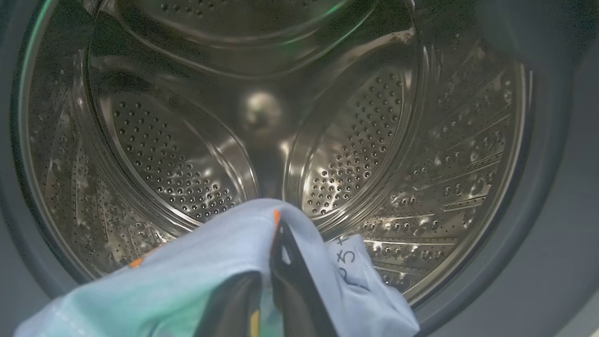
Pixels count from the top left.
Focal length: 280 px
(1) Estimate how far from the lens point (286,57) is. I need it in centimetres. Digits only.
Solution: 41.8
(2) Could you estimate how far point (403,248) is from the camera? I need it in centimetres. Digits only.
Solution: 40.5
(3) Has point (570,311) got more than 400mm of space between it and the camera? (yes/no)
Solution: no
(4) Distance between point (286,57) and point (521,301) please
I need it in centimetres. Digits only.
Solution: 37.6
